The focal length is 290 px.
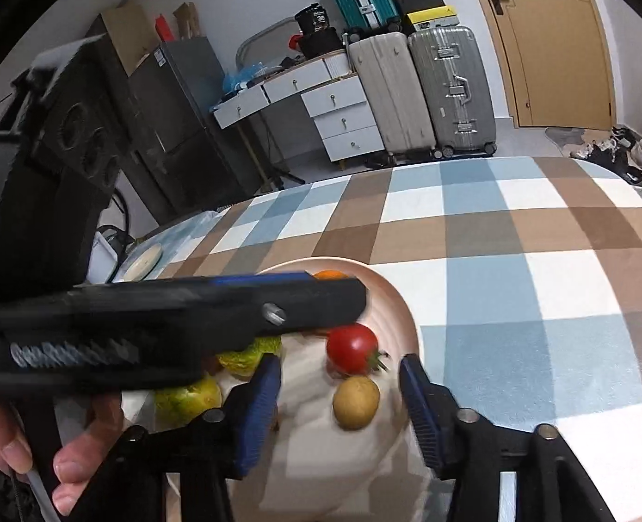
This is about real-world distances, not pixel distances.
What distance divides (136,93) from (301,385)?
2480 millimetres

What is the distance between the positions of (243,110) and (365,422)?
6.086 ft

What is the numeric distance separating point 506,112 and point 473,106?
26.70 inches

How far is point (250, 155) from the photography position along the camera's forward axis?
204.0 cm

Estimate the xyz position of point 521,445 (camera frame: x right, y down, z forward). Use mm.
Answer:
(60, 54, 55)

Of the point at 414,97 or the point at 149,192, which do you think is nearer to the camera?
the point at 414,97

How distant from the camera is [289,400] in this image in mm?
165

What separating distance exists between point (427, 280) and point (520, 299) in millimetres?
72

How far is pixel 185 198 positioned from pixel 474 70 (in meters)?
2.343

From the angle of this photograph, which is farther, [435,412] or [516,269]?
[516,269]

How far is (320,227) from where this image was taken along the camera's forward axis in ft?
1.081

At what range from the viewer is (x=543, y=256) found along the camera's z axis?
0.169 m

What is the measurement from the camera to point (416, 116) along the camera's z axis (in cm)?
135.7

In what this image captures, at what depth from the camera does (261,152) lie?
82.50 inches

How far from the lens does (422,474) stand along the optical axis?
0.102m

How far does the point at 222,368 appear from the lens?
199 millimetres

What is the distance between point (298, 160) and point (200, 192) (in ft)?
2.741

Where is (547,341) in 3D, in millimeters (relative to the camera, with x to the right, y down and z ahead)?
(134, 44, 123)

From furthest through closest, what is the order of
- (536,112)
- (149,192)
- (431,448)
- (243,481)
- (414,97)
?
(149,192), (536,112), (414,97), (243,481), (431,448)

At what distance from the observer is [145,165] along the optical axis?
2154 millimetres

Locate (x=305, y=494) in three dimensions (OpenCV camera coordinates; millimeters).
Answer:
(-11, 121, 112)

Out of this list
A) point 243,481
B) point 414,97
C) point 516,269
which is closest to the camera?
point 243,481

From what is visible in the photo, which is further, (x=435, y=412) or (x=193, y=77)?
(x=193, y=77)
